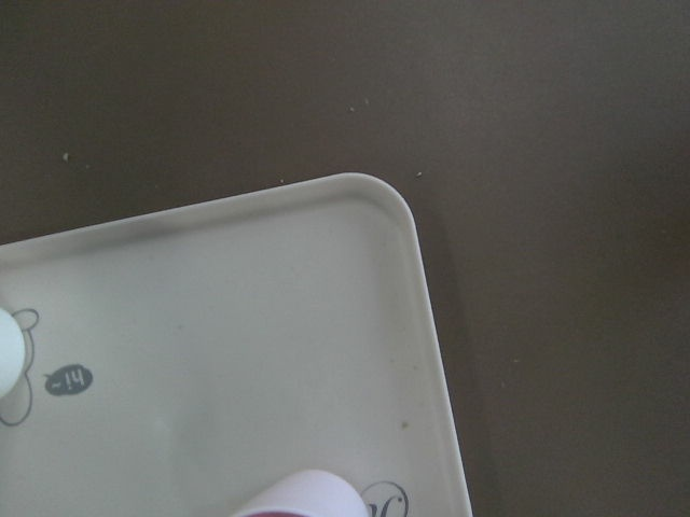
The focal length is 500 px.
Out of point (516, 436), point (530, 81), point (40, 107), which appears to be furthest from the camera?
point (40, 107)

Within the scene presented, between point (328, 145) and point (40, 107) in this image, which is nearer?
point (328, 145)

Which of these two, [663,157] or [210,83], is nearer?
[663,157]

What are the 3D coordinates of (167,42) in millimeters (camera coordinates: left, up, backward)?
(107, 128, -298)

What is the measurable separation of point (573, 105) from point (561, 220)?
0.064 meters

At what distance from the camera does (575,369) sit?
252 mm

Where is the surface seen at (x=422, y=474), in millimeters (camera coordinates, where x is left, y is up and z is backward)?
(-38, -110, -252)

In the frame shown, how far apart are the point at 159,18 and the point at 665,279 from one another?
12.58 inches

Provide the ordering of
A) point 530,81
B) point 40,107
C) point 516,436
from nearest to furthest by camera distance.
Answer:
point 516,436 < point 530,81 < point 40,107

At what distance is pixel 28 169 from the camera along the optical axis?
0.974ft

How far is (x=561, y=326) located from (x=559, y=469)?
0.230 ft

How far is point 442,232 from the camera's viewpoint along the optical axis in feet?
0.877

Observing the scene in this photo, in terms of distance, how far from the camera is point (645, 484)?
0.793 ft

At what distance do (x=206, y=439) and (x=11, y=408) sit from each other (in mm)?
115

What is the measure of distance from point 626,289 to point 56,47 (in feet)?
1.168

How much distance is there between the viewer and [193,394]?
0.884 ft

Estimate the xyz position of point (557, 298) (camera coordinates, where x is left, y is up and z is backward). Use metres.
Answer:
(-0.109, -0.022, -0.257)

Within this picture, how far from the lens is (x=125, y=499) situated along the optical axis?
26.7cm

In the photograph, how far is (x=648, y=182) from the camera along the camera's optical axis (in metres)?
0.260

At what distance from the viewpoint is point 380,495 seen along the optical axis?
0.253 meters

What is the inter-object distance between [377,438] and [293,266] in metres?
0.101

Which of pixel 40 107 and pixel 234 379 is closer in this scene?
pixel 234 379

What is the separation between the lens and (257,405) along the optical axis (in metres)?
0.265
